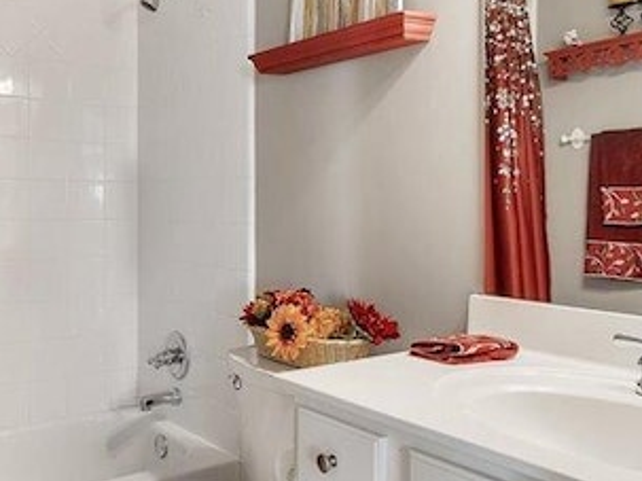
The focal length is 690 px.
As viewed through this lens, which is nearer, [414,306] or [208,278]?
[414,306]

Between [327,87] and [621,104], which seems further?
[327,87]

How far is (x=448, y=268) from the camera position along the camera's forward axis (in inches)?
61.4

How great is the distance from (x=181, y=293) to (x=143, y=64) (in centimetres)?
89

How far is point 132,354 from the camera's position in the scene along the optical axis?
8.53 ft

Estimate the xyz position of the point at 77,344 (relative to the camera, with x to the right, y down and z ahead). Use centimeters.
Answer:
(-90, 38, 245)

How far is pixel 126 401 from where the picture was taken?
8.47 feet

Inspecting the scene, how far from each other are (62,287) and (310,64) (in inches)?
50.1

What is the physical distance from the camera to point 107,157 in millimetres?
2503

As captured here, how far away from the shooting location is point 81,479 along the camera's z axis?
7.86 feet

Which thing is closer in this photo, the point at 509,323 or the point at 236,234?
the point at 509,323

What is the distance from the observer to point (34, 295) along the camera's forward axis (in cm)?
235

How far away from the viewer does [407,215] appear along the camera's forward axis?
1.63 meters

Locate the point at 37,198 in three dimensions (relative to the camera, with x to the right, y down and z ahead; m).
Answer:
(-1.01, -0.15, 2.34)

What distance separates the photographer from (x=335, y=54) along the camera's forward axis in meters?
1.66

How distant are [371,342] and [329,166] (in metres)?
0.49

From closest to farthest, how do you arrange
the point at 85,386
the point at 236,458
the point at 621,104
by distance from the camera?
the point at 621,104
the point at 236,458
the point at 85,386

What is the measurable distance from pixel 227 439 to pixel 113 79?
137 cm

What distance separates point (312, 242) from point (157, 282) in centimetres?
85

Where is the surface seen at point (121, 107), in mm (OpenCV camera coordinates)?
(-765, -511, 2533)

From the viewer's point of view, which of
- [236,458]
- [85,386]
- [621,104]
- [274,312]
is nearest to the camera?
[621,104]

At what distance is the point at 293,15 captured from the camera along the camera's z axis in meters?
1.83

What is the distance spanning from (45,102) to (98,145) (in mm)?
247
